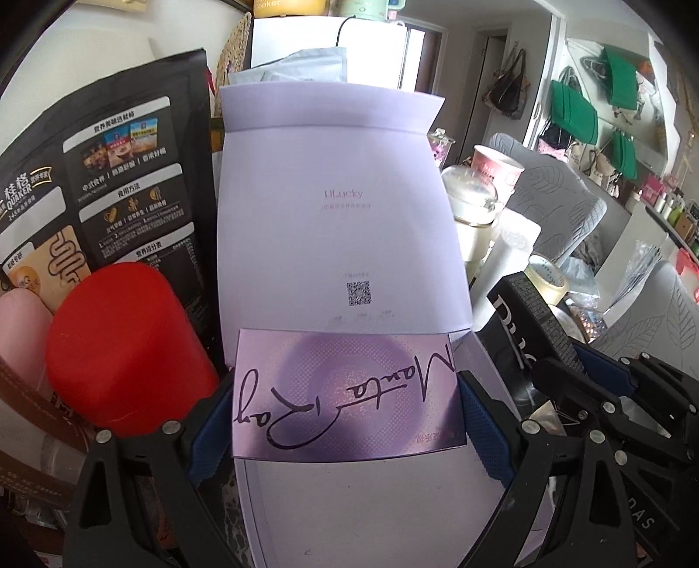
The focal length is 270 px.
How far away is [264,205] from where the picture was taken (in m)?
0.208

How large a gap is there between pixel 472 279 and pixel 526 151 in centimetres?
57.2

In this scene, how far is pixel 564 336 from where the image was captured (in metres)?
0.107

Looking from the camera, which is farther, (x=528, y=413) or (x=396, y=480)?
(x=528, y=413)

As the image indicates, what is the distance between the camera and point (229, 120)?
0.199 metres

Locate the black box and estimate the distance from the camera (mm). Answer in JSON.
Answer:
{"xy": [532, 318], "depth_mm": 110}

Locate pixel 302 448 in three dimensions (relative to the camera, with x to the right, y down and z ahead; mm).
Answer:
(-15, 51, 79)

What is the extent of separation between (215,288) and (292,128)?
174mm

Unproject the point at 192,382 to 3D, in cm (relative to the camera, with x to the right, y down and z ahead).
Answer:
(-9.1, 5.1, 13.3)

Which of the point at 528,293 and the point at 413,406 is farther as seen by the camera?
the point at 528,293

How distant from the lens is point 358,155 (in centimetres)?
23.5

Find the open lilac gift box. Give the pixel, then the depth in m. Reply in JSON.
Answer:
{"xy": [341, 227], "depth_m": 0.219}

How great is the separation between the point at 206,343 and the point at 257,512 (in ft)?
0.555

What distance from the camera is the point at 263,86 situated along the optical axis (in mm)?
175

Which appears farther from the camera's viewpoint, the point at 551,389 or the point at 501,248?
the point at 501,248

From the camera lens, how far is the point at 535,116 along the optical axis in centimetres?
111.3

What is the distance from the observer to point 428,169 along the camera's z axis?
0.826 feet

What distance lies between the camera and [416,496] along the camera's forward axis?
175mm

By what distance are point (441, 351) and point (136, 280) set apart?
158 millimetres

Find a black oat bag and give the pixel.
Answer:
(101, 192)

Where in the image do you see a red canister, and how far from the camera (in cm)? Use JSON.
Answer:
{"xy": [127, 349], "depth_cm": 9.1}
